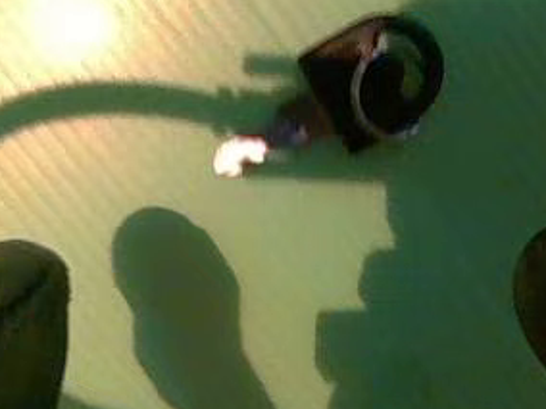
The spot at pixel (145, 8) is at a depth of 13.1 centimetres.
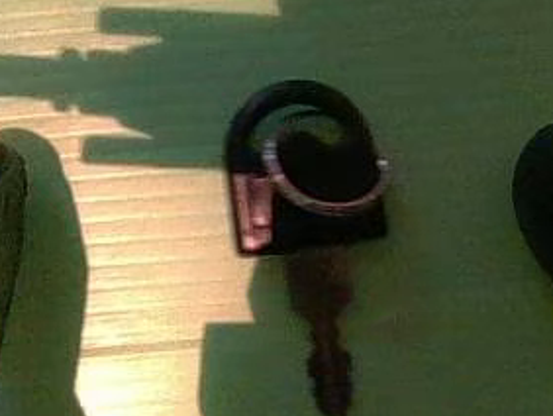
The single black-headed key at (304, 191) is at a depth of 10.2 centimetres.
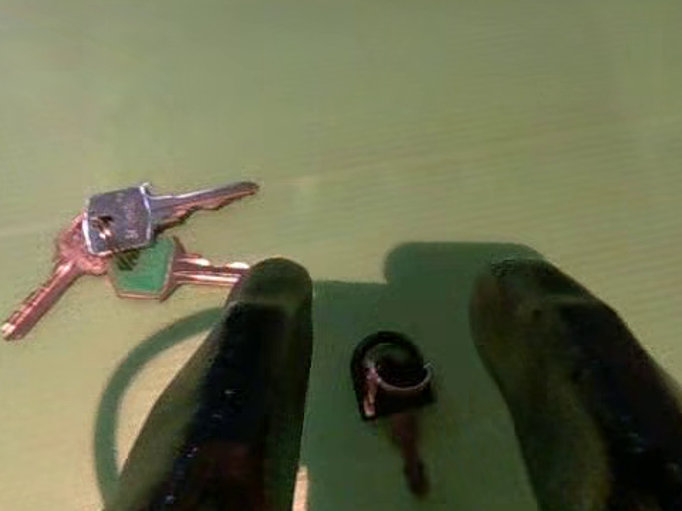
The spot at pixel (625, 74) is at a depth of 17.7 centimetres.
